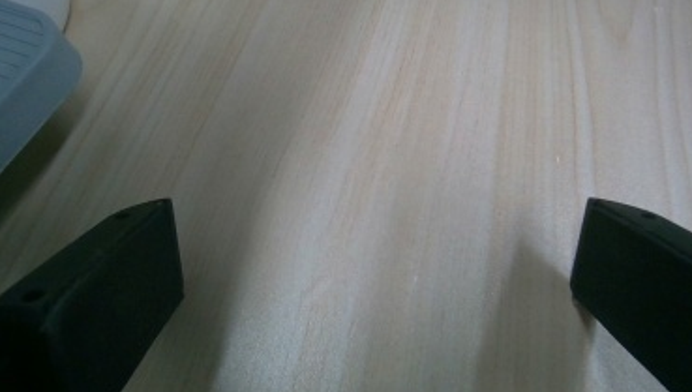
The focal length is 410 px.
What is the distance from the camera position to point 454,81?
0.126 m

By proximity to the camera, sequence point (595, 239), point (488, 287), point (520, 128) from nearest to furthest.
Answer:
point (595, 239) < point (488, 287) < point (520, 128)

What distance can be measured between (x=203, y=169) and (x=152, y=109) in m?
0.027

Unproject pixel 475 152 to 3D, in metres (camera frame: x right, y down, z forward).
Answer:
(0.036, -0.012, 0.116)

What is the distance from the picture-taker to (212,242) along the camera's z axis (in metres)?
0.102

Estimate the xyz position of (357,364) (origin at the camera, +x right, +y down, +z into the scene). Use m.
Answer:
(0.002, 0.037, 0.091)

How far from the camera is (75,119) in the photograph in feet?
0.381

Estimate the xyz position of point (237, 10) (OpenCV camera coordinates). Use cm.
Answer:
(-3.7, -6.4, 13.7)

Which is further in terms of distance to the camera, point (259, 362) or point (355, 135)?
point (355, 135)

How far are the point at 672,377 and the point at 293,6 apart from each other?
0.452 ft

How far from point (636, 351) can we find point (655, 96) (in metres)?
0.092

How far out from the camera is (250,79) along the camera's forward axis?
0.407 ft

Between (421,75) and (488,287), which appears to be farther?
(421,75)

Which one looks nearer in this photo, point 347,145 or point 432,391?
point 432,391

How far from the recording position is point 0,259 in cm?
9.8

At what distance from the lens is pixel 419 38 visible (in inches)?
5.28

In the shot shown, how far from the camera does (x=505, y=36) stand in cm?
13.6

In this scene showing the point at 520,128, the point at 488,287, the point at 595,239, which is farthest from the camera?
the point at 520,128

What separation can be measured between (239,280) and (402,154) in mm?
55

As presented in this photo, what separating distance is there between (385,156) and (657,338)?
0.230 feet

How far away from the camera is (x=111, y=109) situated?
0.118 meters

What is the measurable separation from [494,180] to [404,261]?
0.035 metres

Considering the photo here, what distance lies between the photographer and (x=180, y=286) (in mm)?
88
